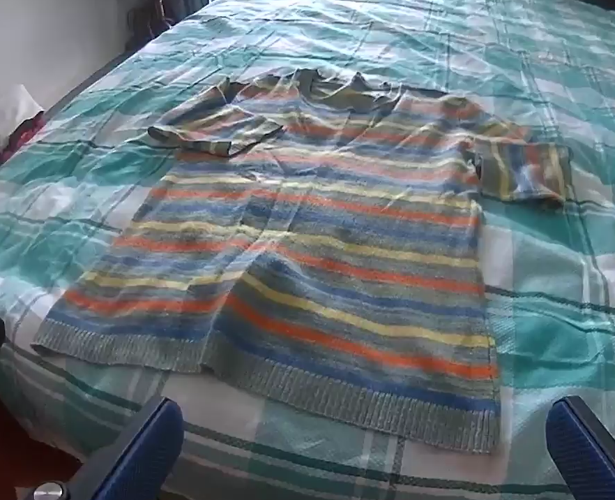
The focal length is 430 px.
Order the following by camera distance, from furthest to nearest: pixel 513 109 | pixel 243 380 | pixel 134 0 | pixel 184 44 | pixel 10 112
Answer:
pixel 134 0 → pixel 10 112 → pixel 184 44 → pixel 513 109 → pixel 243 380

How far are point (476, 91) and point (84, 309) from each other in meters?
0.622

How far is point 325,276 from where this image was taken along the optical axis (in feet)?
1.178

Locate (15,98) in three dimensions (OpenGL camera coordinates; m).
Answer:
(-1.321, 0.684, -1.514)

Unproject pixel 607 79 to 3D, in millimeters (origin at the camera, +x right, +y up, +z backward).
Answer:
(630, 384, -710)

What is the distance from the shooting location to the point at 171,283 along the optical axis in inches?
14.27

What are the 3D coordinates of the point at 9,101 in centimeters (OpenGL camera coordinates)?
(-133.9, 66.4, -149.1)

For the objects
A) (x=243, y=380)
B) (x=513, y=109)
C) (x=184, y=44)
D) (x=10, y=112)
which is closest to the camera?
(x=243, y=380)

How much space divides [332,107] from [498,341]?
40.4 centimetres

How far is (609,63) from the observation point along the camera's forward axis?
0.780 m

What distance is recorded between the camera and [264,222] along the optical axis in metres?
0.413

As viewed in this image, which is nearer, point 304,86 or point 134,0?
point 304,86

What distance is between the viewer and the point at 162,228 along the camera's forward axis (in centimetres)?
42.1

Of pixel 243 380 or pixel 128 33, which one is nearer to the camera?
pixel 243 380

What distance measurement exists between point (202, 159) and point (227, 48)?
41.1 centimetres

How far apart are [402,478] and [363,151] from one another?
36.6 cm

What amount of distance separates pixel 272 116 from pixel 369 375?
0.398m

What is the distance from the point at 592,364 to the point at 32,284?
0.517 meters

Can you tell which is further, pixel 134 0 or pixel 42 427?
pixel 134 0

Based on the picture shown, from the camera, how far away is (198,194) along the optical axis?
0.456 m

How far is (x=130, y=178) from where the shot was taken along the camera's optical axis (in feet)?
1.630

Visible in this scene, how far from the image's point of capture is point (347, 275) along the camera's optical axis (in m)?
0.359

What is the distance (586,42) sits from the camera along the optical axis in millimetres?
889
